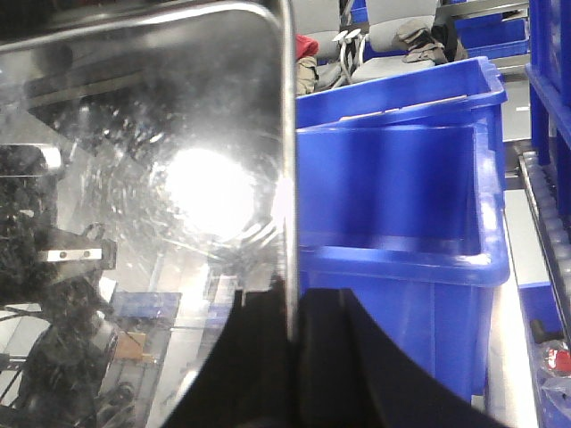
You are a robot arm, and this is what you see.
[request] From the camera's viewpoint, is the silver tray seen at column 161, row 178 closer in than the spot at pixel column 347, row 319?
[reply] no
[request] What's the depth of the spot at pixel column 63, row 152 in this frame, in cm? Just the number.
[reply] 20.6
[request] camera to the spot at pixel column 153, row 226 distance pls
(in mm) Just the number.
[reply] 171
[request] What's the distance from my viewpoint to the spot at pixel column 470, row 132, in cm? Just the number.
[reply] 56.6
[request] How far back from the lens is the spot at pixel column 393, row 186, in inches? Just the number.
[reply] 26.4
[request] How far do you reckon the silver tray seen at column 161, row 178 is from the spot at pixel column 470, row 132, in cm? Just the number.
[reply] 49.3
